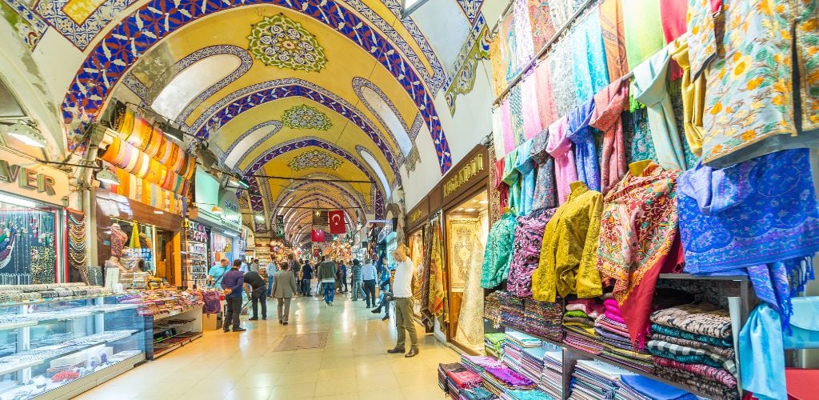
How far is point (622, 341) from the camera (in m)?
1.714
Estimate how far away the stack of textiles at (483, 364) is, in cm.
330.7
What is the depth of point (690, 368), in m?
1.282
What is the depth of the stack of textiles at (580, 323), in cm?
197.0
